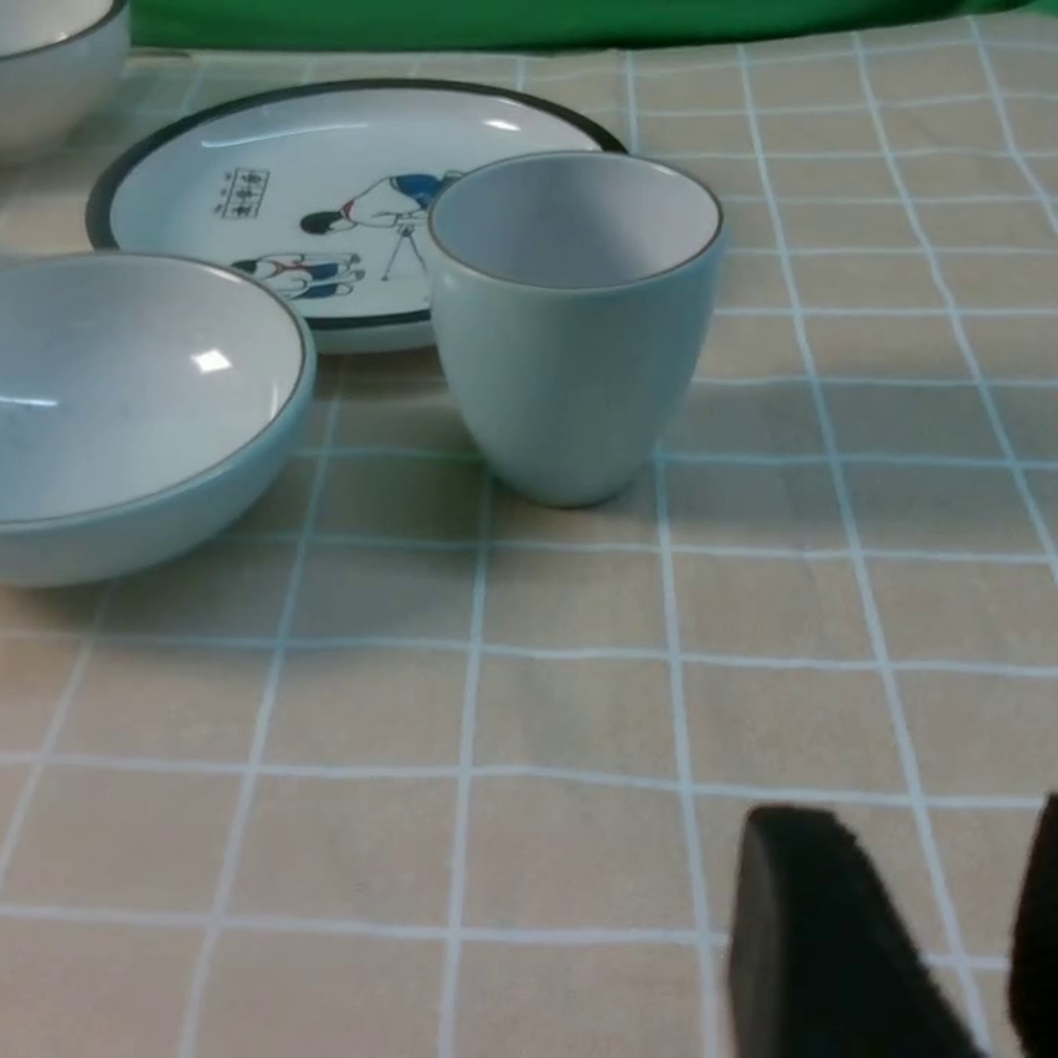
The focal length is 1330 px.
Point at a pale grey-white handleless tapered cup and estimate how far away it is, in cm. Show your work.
Pixel: (582, 237)
Edges: (578, 152), (578, 506)
Apparent span = 506 - 152 = 354 px
Real span ~ 9.5 cm
Depth = focal length * real span / apparent span = 1330 * 9.5 / 354 = 35.7 cm
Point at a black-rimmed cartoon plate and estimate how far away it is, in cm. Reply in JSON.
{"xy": [281, 188], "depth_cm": 50.6}
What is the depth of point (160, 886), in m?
0.280
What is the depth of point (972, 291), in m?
0.445
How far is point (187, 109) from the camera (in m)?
0.577
